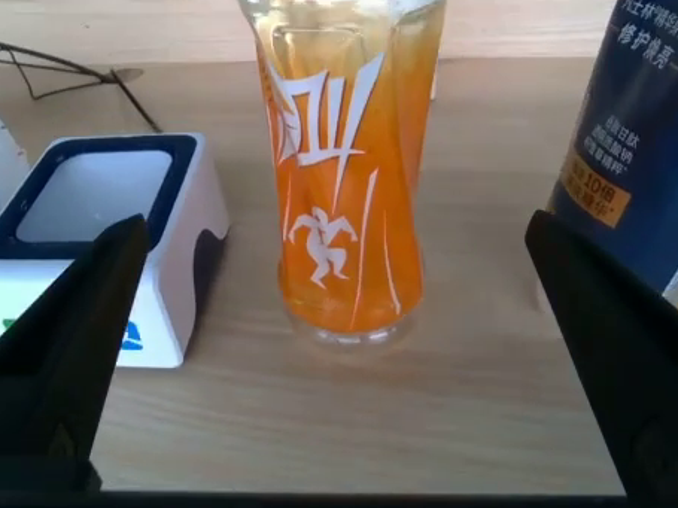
Query: Tell me how far into the scene the orange drink bottle at (x=343, y=173) sits, measured from the camera. In meters, please. No need to be exact.
Result: approx. 0.17 meters
Query: Tell me how far into the scene the surface at (x=201, y=246) sits, measured from the camera. In meters, please. No need to be exact.
Result: approx. 0.25 meters
Query: Tell me how far into the scene the dark blue tube at (x=672, y=115) sits, measured from the camera. In meters, please. No need to be exact.
Result: approx. 0.16 meters
Query: Tell me how far into the scene the surface at (x=191, y=51) sits, measured from the camera. In meters, please. No need to be exact.
Result: approx. 0.54 meters
Query: Tell me how far into the scene the surface at (x=170, y=449) sits, measured from the camera. In meters, please. No need to be exact.
Result: approx. 0.20 meters
Query: Tell me how far into the scene the surface at (x=303, y=304) sits, measured from the camera. In meters, please. No need to be exact.
Result: approx. 0.22 meters
